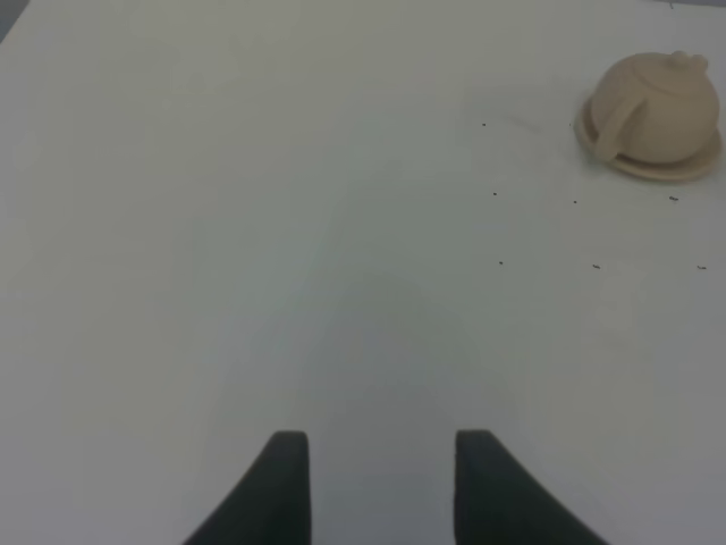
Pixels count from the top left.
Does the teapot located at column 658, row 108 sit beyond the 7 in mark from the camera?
yep
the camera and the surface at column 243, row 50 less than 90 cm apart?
yep
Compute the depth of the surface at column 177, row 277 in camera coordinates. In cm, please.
40.3 cm
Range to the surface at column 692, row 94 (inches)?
16.6 in
